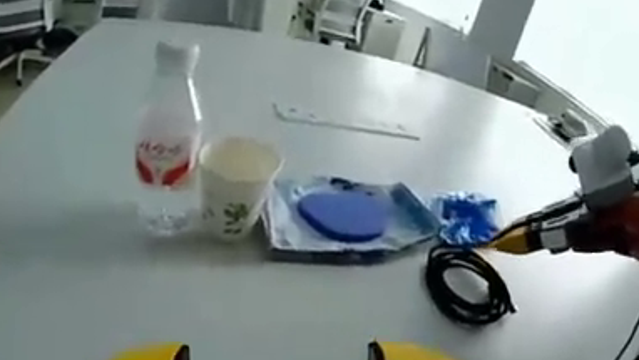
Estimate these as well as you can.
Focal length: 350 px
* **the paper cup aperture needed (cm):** 5.7
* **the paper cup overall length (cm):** 9.2
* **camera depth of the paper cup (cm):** 30.5
